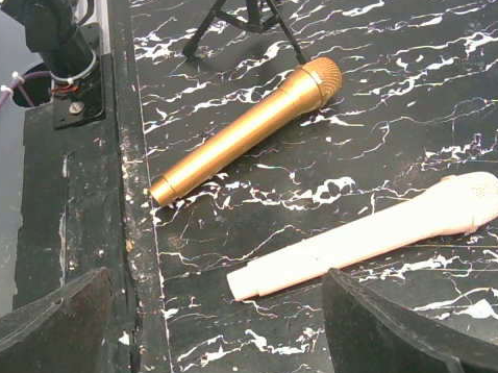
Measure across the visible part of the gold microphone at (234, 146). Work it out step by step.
Actual size ≈ 23.0 cm
Endpoints: (161, 205), (336, 65)
Size in pixels = √((336 − 161)² + (205 − 65)²) = 224 px
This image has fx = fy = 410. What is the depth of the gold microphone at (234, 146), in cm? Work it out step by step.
Distance = focal length × actual size ÷ size in pixels = 410 × 23.0 ÷ 224 = 42.1 cm
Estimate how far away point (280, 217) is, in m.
0.394
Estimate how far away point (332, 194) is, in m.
0.394
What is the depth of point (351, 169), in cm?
40.4
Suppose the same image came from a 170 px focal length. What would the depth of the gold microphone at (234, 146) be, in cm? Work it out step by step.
Distance = focal length × actual size ÷ size in pixels = 170 × 23.0 ÷ 224 = 17.5 cm
